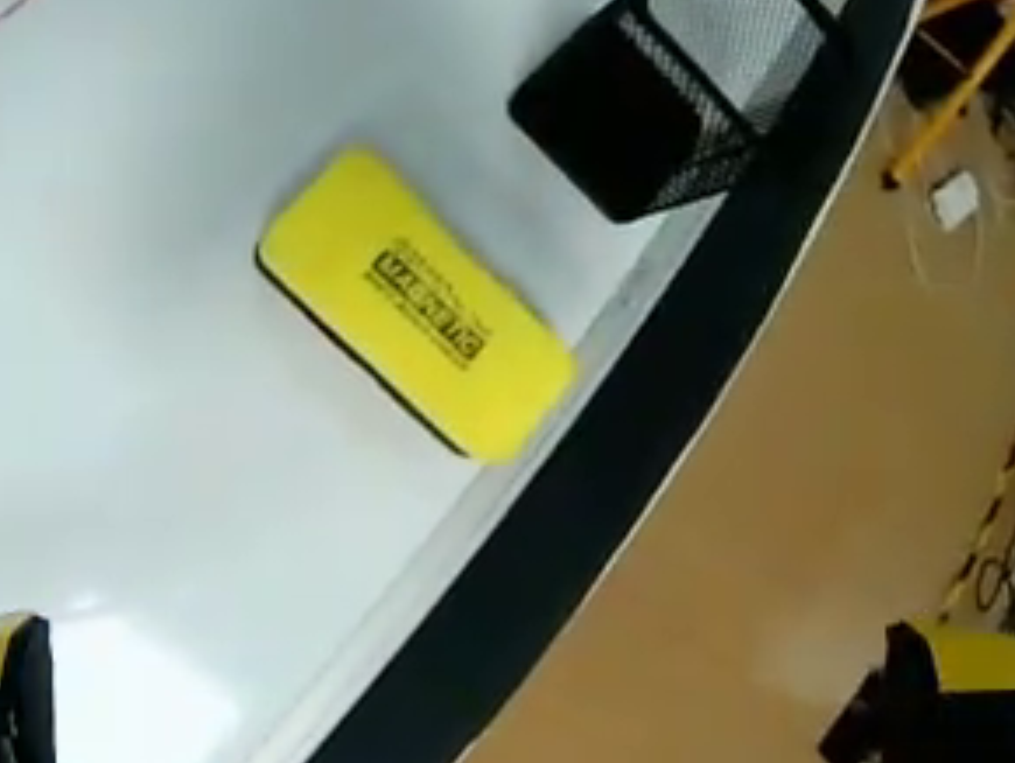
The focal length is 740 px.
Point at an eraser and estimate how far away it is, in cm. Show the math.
Pixel: (411, 302)
Opposite edges: (299, 190), (536, 428)
Apparent span = √((536 − 299)² + (428 − 190)²) = 336 px
Physical span ≈ 11.2 cm
Distance from the camera = focal length × physical span / apparent span = 740 × 11.2 / 336 = 24.7 cm
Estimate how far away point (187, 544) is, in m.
0.227
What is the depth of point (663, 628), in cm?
119.6
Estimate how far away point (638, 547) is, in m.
1.189
